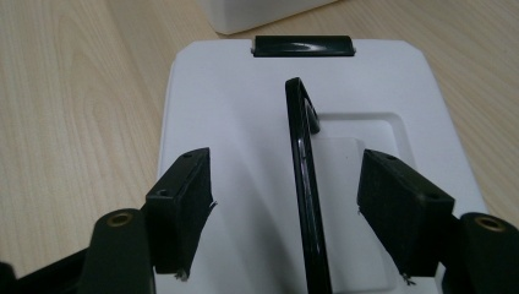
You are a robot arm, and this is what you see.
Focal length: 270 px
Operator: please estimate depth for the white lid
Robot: 6.3 inches
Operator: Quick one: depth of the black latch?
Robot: 7.0 inches
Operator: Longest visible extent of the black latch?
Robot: 2.7 inches
